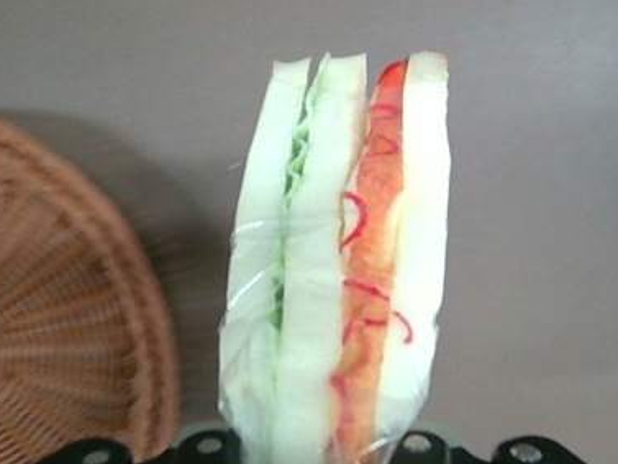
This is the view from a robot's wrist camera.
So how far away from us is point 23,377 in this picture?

Depth: 0.40 metres.

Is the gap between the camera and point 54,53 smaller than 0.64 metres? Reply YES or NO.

YES

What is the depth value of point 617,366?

The camera is 0.38 metres from point 617,366.

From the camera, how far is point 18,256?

It's about 0.39 metres away.

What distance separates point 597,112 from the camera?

Around 0.36 metres.

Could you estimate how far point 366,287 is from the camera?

Depth: 0.13 metres.

